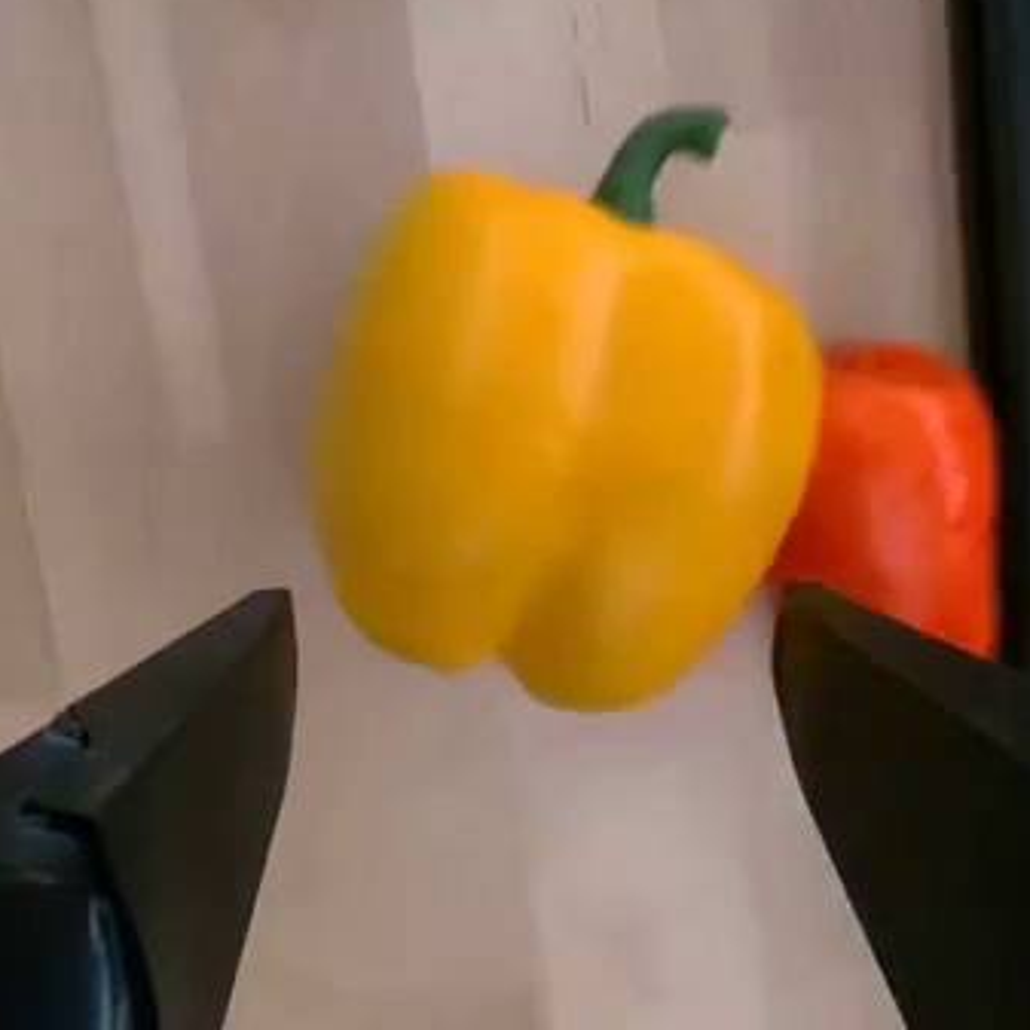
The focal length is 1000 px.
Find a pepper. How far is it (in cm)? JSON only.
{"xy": [570, 481], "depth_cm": 13.1}
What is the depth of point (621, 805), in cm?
20.7
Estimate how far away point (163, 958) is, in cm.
7.1
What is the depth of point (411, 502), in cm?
13.5
